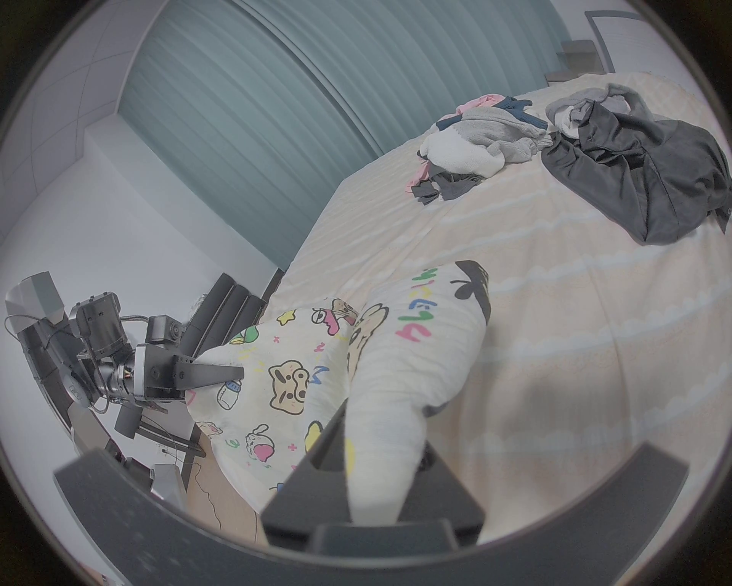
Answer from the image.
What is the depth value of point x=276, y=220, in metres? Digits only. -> 1.767
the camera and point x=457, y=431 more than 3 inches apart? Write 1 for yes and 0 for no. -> 1
